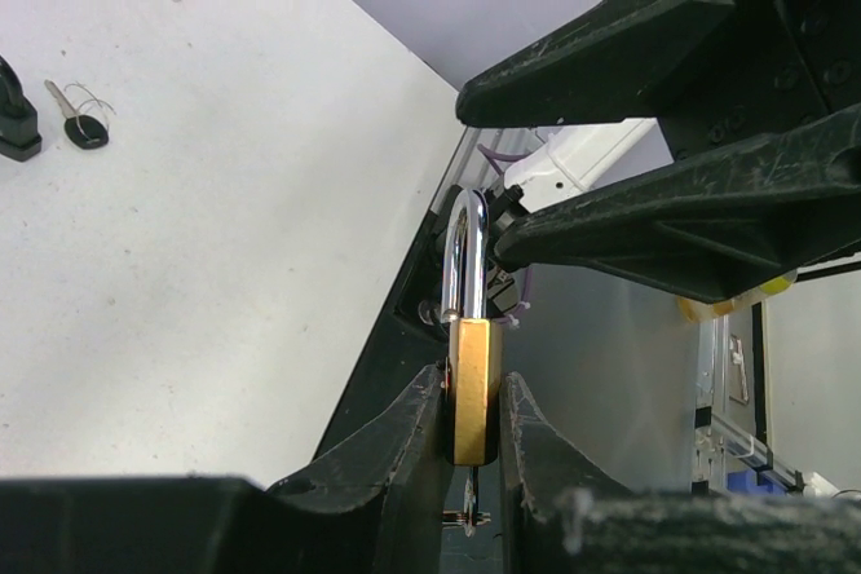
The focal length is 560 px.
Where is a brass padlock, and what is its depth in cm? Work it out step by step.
Location: (475, 352)
Endpoints: (450, 330), (499, 325)
Size in pixels = √((499 − 450)² + (330 − 325)²) = 49 px
Physical size ≈ 1.1 cm
Distance from the camera = focal length × physical size / size in pixels = 560 × 1.1 / 49 = 12.6 cm
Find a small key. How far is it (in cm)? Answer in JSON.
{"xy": [87, 132], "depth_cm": 44.2}
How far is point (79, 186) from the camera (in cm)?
43.2
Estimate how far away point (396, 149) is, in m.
0.65
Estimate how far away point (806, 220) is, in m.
0.15
